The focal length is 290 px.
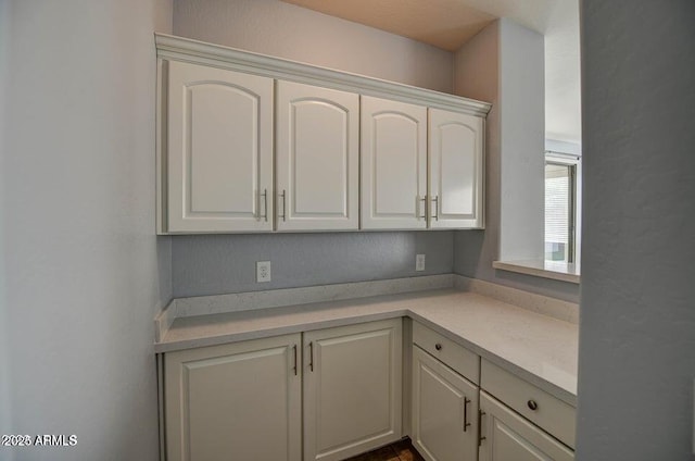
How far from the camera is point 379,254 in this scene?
200 cm

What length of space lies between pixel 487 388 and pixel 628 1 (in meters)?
1.24

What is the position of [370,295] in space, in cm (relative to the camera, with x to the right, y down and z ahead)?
(15, 43, 194)

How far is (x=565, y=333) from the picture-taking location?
4.41 ft

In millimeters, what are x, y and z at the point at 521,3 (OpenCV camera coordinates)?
(1022, -1327, 1715)

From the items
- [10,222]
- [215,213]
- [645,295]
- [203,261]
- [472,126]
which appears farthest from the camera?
[472,126]

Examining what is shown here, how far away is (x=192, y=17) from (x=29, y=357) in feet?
5.64

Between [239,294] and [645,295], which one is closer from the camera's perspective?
[645,295]

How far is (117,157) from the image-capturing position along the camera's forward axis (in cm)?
80

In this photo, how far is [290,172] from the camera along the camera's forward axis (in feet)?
4.76

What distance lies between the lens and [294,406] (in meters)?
1.41

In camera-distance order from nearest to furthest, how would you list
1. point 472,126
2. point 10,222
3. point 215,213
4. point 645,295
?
point 645,295 < point 10,222 < point 215,213 < point 472,126

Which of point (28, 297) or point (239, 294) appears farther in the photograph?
point (239, 294)

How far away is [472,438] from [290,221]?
4.10 ft

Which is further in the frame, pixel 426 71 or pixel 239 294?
pixel 426 71

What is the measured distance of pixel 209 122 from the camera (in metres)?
1.30

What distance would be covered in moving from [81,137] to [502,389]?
1497 millimetres

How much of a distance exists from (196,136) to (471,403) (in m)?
1.66

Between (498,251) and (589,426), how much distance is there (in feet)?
5.01

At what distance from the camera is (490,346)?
119 cm

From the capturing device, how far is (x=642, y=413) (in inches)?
15.4

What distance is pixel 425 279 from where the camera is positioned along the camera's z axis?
2.12 m

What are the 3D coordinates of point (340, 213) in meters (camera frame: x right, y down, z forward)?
(-0.04, -0.09, 1.57)
